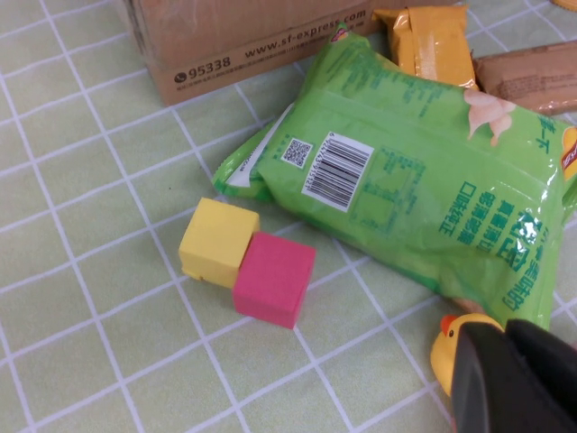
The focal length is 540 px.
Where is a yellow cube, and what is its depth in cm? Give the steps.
Position in the image: (221, 229)
Edge pixels: (200, 279), (233, 205)
Size in the image = sqrt((233 - 200)^2 + (279 - 205)^2) = 81 px
True size ≈ 5.0 cm
Depth = focal length * true size / size in the image = 540 * 5.0 / 81 = 33.3 cm
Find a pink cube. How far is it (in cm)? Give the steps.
Position in the image: (275, 272)
Edge pixels: (260, 318), (285, 240)
Size in the image = sqrt((285 - 260)^2 + (318 - 240)^2) = 82 px
True size ≈ 4.8 cm
Depth = focal length * true size / size in the image = 540 * 4.8 / 82 = 31.6 cm
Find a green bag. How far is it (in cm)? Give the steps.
Position in the image: (445, 180)
Edge pixels: (377, 259), (457, 88)
Size in the image = sqrt((457 - 377)^2 + (259 - 88)^2) = 189 px
True size ≈ 10.6 cm
Depth = focal length * true size / size in the image = 540 * 10.6 / 189 = 30.3 cm
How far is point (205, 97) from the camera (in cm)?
40.1
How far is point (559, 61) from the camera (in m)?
0.407
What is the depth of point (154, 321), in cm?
32.0
